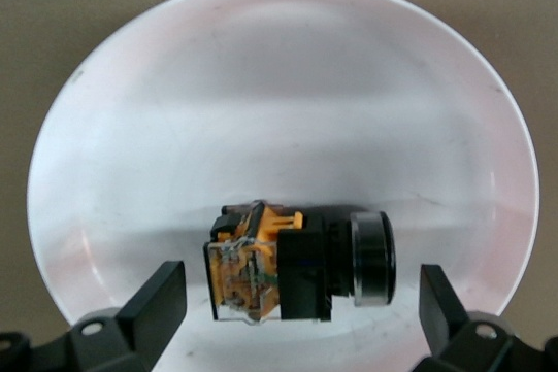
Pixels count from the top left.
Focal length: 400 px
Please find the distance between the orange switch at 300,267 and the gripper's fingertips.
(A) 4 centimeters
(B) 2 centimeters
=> A
